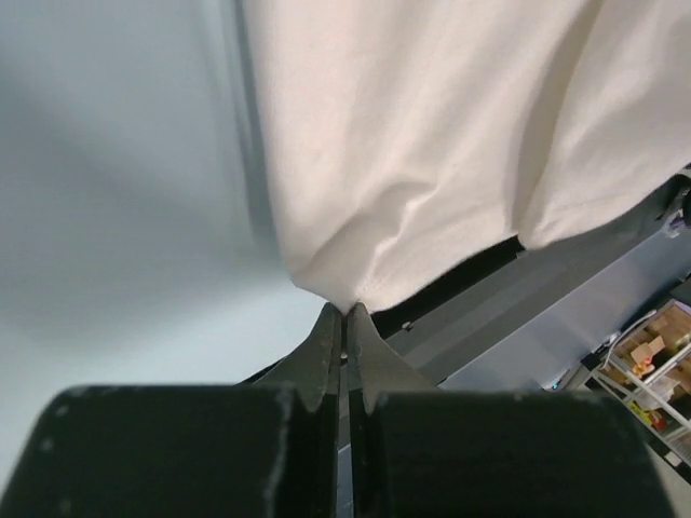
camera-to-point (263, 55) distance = 96 millimetres
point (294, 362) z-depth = 91 millimetres
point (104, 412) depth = 33 millimetres
